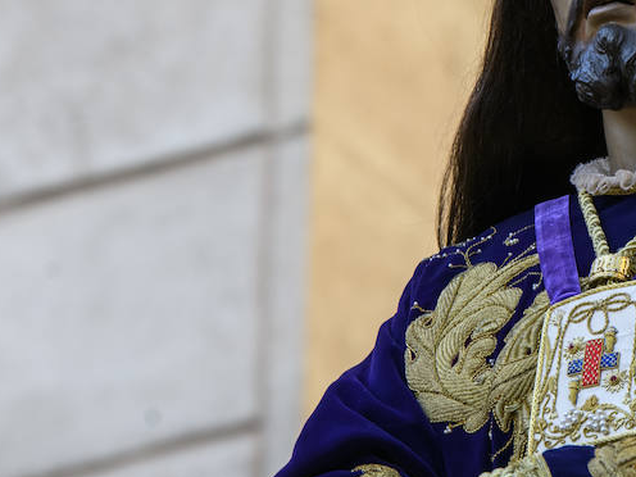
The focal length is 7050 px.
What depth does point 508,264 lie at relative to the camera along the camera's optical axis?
8122 millimetres

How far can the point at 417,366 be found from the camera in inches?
314

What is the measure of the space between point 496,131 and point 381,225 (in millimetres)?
6919

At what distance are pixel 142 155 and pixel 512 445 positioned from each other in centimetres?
831

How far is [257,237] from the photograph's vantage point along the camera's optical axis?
50.7 feet

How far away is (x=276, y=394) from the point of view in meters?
15.2

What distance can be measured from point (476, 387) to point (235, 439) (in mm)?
7445

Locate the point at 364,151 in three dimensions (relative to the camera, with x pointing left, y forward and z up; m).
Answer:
(-0.10, 15.58, 0.19)

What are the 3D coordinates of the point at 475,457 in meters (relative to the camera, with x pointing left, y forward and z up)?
(-0.17, 7.74, -0.24)

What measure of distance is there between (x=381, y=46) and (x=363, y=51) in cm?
11

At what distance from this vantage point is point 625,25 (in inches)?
315

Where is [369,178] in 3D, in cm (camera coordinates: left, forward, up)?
(-11, 1556, 13)

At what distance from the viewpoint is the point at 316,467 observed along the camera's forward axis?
25.4ft

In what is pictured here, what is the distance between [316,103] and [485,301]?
24.3 feet

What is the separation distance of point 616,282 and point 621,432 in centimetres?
39

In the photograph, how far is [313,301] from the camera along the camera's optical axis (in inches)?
597

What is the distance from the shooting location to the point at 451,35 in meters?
16.1

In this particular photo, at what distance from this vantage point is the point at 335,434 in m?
7.78
